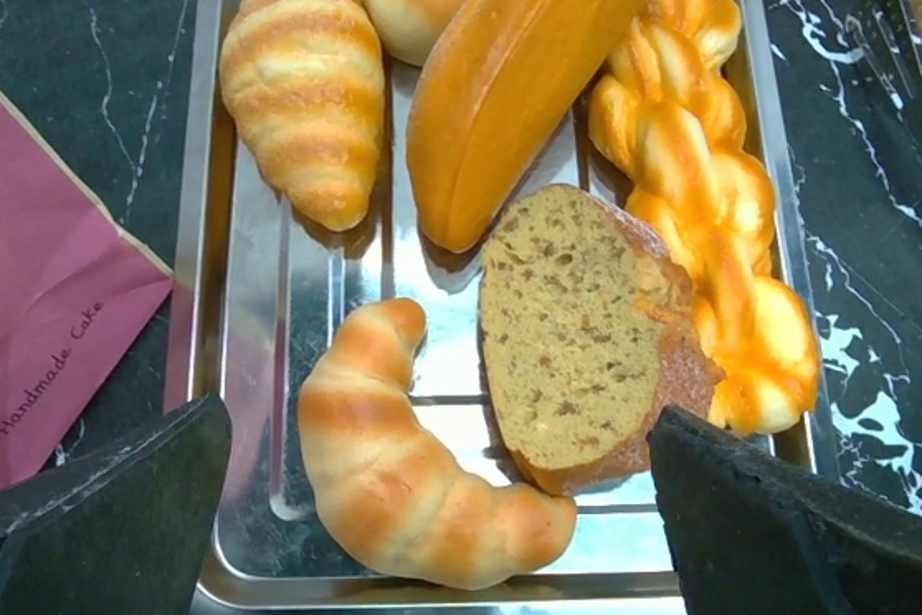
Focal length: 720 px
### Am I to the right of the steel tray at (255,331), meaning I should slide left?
yes

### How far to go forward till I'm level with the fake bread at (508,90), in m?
About 0.148 m, forward only.

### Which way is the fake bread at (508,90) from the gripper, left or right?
From what I can see, right.

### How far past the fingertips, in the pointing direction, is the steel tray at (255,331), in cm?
10.8 cm forward.

